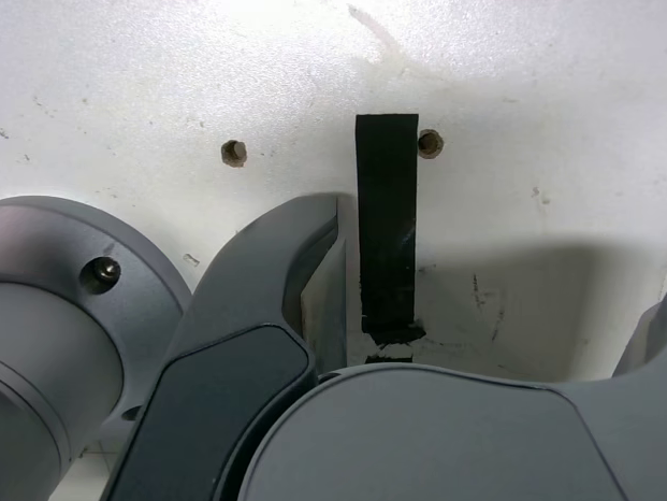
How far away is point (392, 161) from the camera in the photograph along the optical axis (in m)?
0.139

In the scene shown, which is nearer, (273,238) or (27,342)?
(273,238)

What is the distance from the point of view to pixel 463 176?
140mm

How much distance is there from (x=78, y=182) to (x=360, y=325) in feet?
0.380

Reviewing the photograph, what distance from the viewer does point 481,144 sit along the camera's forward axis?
0.136m

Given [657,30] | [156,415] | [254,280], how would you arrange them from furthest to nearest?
1. [657,30]
2. [254,280]
3. [156,415]

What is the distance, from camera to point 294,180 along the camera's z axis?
0.143 metres

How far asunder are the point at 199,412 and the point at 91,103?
0.120m

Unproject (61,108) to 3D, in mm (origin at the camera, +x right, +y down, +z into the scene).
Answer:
(-90, -47, 138)

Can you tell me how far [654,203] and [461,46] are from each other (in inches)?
3.34

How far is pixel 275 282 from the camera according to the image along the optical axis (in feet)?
0.281

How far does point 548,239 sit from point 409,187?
0.053 metres

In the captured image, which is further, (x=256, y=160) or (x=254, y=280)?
(x=256, y=160)

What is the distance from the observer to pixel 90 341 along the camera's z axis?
0.145 metres

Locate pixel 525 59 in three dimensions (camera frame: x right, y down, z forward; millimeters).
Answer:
(57, -57, 125)

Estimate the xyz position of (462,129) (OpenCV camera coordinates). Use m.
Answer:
(0.041, -0.039, 0.134)

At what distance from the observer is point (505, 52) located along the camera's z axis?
0.125 metres

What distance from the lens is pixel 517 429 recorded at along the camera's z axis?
0.055 m

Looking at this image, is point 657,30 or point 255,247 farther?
point 657,30

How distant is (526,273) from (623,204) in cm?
3.8

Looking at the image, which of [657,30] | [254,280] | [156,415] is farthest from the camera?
[657,30]

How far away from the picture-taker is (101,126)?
139 mm
